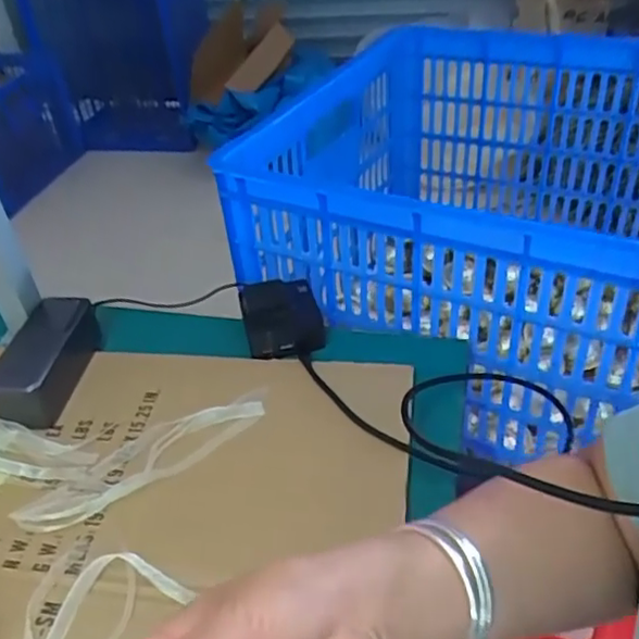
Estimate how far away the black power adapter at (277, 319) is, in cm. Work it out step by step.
Endpoints: (242, 319), (324, 319)
Real size: about 7.7 cm
Size in the image = 324 - 242 = 82 px
Focal length: about 670 px
Depth = focal length * real size / size in the image = 670 * 7.7 / 82 = 62.9 cm
